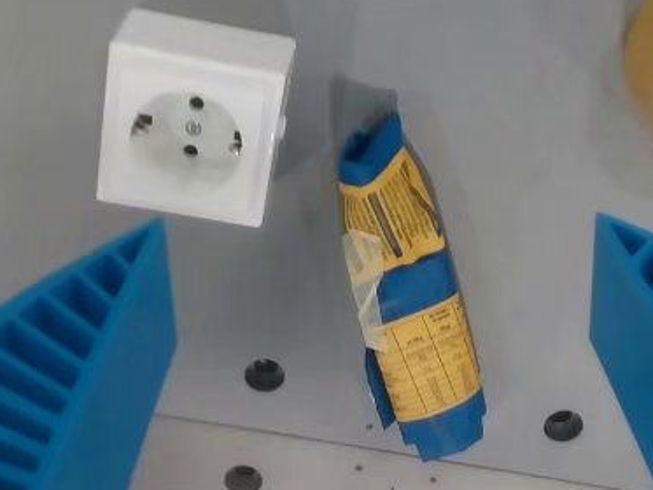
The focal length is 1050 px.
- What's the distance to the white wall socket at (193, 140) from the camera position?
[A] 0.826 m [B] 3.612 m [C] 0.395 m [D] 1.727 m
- C
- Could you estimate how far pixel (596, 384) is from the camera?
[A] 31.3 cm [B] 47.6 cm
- B
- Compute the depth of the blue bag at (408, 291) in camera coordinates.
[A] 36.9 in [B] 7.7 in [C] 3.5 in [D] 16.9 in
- D
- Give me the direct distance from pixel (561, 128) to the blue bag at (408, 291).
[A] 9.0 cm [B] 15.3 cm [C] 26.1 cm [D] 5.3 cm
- A
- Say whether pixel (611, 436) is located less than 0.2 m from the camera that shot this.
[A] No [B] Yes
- A
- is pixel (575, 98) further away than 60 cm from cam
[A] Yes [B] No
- B
